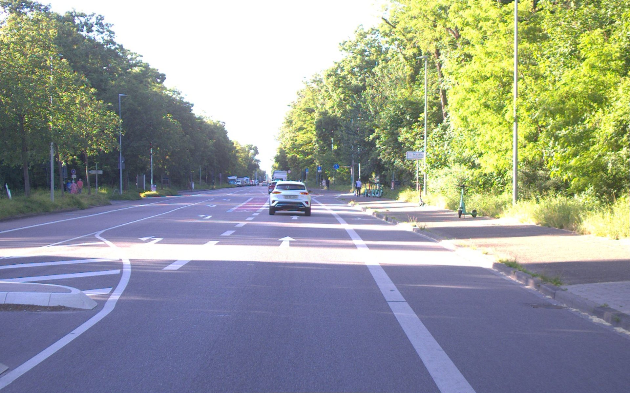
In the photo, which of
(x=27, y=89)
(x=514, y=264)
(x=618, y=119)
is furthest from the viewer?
(x=27, y=89)

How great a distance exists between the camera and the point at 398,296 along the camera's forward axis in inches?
593

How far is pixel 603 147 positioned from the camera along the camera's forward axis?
32343 millimetres

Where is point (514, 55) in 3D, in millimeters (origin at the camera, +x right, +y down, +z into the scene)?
(8555, -5800, 47699)

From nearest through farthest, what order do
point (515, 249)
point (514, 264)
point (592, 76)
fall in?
point (514, 264) → point (515, 249) → point (592, 76)

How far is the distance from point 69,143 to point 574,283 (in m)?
53.9

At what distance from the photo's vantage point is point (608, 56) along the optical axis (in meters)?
30.0

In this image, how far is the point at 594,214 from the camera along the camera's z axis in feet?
94.5

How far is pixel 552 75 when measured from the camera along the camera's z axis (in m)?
42.1

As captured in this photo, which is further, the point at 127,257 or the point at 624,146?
the point at 624,146

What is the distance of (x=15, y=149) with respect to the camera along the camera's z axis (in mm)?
53985

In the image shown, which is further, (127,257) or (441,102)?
(441,102)

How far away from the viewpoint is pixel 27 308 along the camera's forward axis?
1276 centimetres

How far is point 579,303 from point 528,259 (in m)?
5.16

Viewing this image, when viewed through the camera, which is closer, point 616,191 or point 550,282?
point 550,282

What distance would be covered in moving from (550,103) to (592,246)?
1304 cm

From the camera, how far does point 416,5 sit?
71113mm

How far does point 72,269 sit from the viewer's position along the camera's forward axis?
18374mm

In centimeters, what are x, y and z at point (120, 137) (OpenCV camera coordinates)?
(-1296, -371, 7586)

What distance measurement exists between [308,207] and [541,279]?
31580 mm

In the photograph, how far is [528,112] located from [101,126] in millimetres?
34182

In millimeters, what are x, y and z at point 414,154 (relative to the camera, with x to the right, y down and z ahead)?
(6512, -2406, 71865)

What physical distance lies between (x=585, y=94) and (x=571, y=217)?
329 cm
